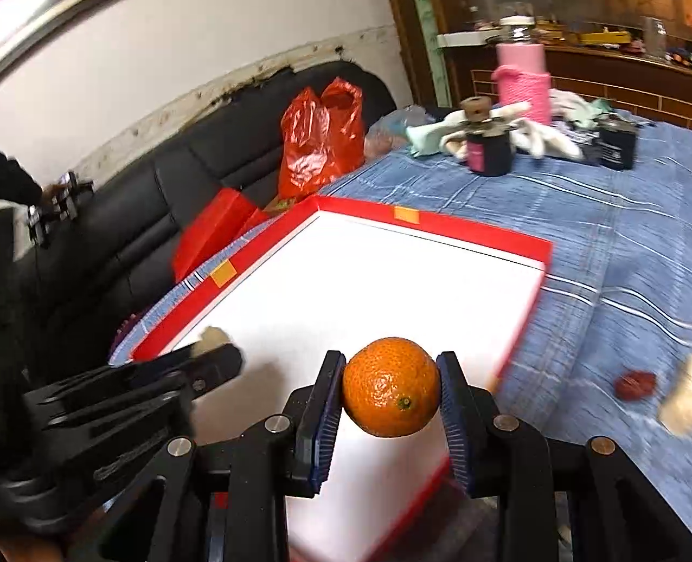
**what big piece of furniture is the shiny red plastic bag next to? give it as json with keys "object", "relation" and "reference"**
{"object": "red plastic bag", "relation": "next to", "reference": "black sofa"}

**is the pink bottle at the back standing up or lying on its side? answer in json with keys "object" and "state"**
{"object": "pink bottle", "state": "upright"}

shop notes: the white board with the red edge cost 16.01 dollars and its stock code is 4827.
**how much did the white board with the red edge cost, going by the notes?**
16.01 dollars

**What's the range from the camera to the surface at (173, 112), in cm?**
Roughly 107.5 centimetres

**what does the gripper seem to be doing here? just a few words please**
holding an orange over a tray

